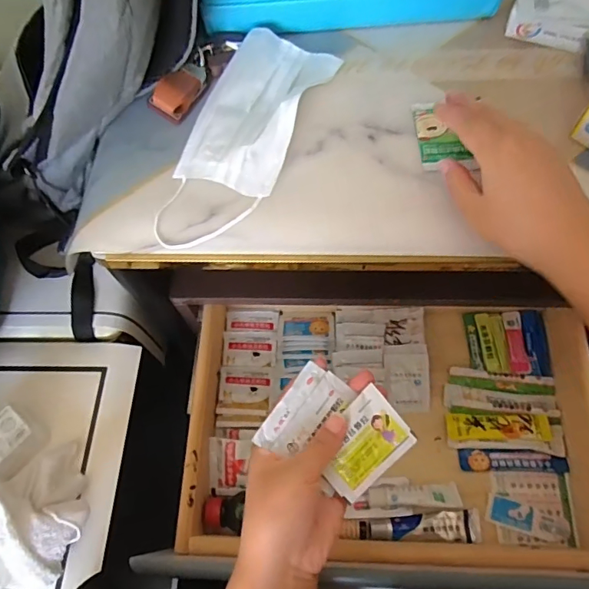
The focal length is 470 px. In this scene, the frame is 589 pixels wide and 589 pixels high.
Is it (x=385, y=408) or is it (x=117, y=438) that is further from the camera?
(x=117, y=438)

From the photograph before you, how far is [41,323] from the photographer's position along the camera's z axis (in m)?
0.524

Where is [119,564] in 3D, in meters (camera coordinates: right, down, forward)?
(-0.155, 0.239, 0.411)

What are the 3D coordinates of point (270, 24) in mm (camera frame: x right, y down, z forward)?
(-23, -256, 460)

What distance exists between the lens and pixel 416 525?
0.472m

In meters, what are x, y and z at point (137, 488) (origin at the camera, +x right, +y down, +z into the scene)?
(-0.153, 0.190, 0.456)

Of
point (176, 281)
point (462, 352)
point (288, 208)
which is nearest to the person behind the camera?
point (288, 208)

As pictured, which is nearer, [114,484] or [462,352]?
[114,484]

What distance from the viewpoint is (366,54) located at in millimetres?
447

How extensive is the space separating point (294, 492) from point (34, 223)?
0.439m

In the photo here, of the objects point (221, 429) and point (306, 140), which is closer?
point (306, 140)

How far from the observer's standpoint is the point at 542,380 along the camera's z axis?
1.750 ft

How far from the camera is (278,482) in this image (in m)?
0.303

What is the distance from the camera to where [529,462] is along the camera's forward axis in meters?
0.497

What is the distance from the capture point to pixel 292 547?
11.42 inches

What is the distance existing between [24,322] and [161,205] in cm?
25.9

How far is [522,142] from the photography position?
0.976 ft

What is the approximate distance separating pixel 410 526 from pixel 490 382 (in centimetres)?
18.6

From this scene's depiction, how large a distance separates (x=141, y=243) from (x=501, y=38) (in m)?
0.381

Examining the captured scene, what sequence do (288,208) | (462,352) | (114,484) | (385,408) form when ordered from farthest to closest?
(462,352), (114,484), (288,208), (385,408)

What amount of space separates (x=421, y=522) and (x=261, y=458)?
0.255 metres

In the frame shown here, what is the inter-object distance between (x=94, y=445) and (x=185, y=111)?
0.321 m

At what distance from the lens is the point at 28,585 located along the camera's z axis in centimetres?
37.1
